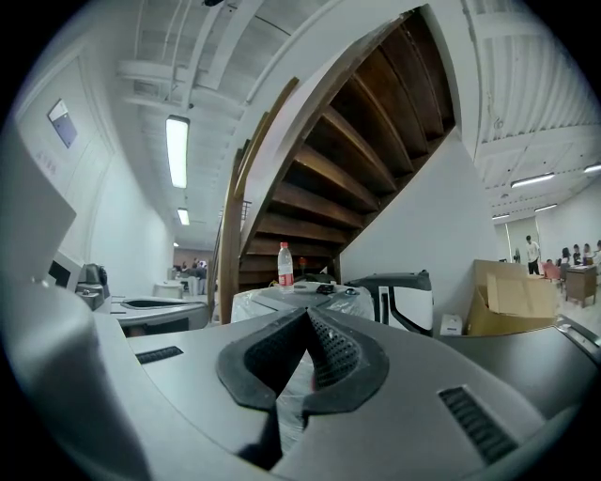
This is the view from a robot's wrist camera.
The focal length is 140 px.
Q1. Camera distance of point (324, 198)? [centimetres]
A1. Somewhere near 112.9 cm.

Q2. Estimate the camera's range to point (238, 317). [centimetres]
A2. I'd estimate 58.1 cm.

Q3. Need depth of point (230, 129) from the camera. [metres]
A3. Somewhere near 1.127 m.

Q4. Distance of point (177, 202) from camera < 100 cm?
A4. nope

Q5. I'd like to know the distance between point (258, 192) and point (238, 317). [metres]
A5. Looks like 0.735 m.

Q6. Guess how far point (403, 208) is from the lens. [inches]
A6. 48.5 in, roughly.

